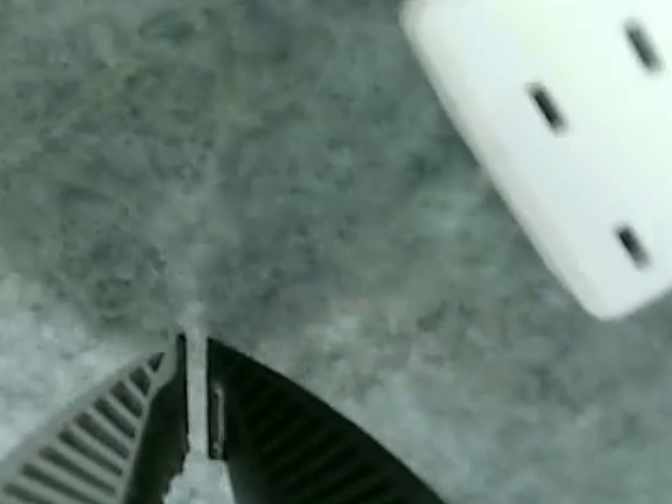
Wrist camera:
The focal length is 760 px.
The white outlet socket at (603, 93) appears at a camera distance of 9.1 centimetres.
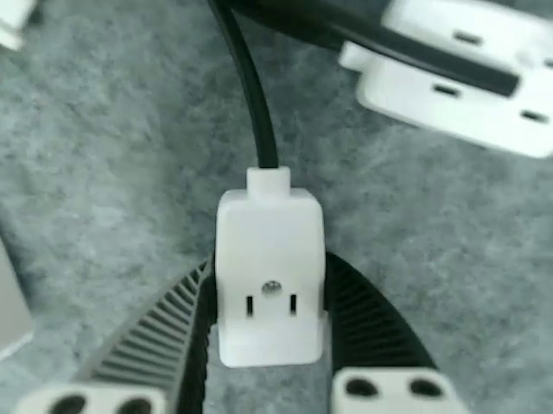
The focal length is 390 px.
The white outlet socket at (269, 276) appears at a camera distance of 10.3 centimetres.
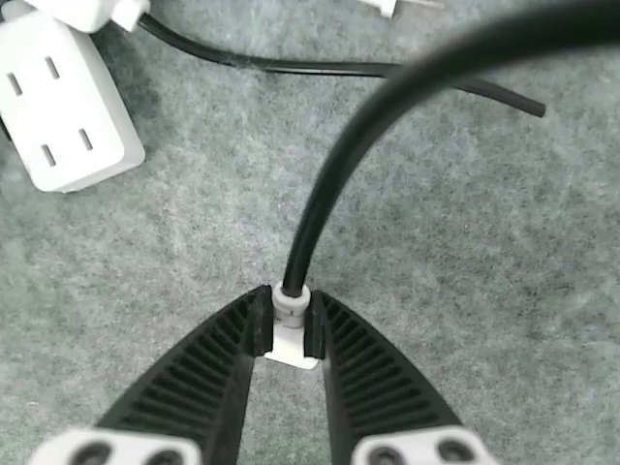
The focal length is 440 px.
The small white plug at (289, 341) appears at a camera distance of 13.3 centimetres.
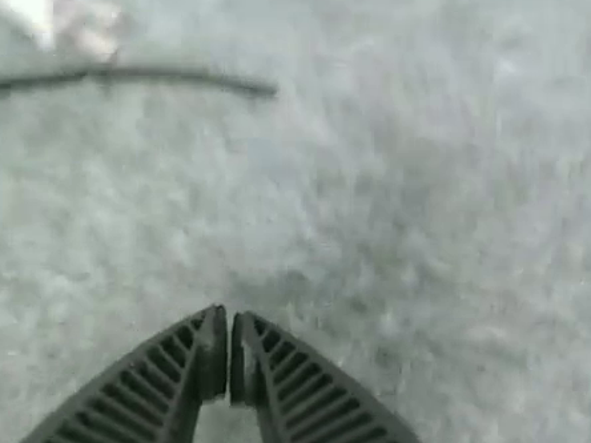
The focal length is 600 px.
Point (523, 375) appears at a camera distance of 17.9 centimetres.
